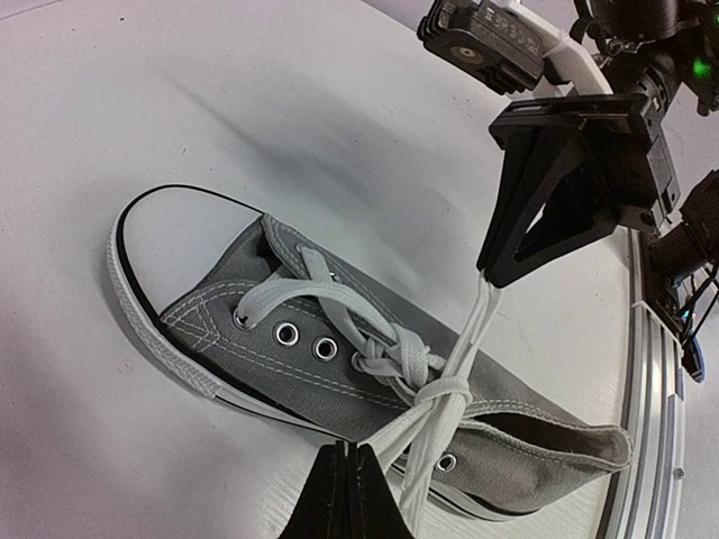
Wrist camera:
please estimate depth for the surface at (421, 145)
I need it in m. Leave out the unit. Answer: 0.331
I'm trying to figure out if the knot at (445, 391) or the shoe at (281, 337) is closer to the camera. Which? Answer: knot
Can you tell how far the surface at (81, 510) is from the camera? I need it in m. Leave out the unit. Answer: 0.103
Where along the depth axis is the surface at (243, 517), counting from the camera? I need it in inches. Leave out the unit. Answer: 5.1
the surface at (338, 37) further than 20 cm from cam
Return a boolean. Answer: true
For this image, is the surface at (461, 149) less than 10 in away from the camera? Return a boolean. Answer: false
